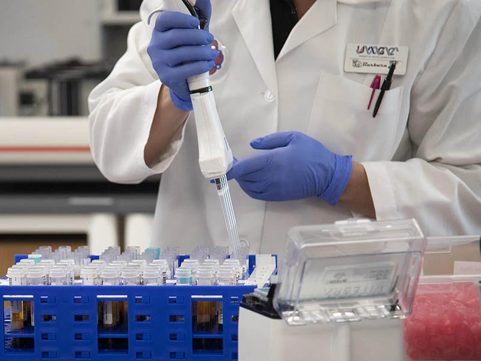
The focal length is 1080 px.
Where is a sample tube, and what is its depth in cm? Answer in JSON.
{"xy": [15, 304], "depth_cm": 110.9}
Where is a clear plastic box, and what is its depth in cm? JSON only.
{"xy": [350, 272], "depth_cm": 96.9}
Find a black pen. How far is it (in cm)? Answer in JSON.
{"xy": [385, 88], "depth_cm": 136.6}
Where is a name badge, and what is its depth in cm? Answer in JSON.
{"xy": [375, 59], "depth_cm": 137.2}
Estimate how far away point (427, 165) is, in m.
1.370
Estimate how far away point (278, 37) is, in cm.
142.0
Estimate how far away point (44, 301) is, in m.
1.093
